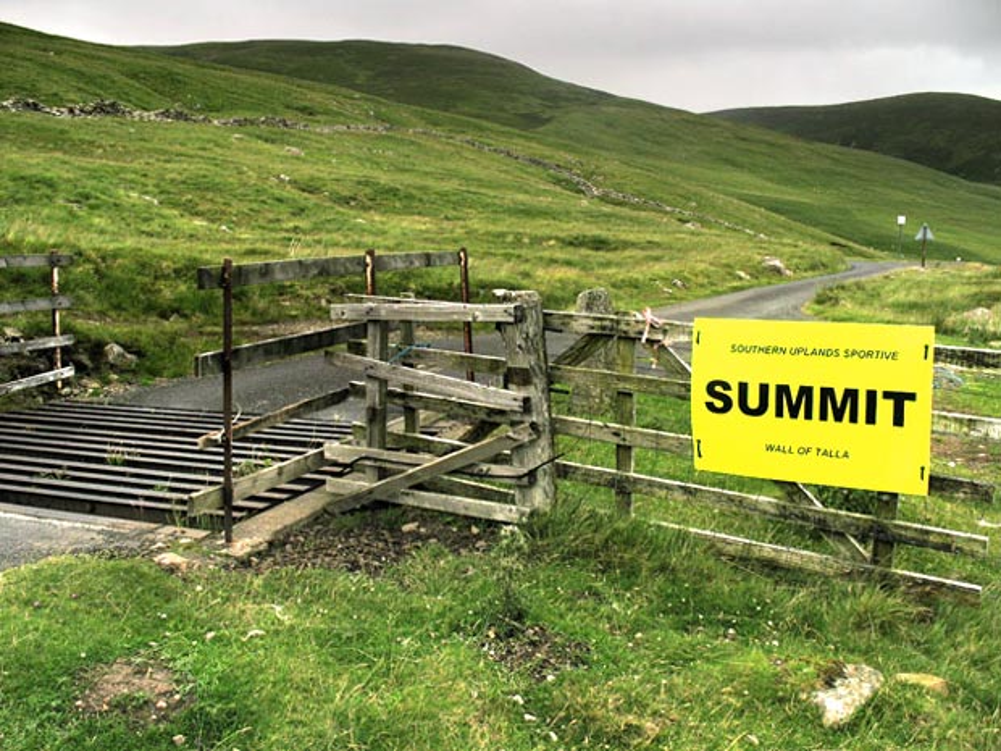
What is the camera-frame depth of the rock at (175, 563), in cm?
630.1
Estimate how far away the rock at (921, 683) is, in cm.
505.5
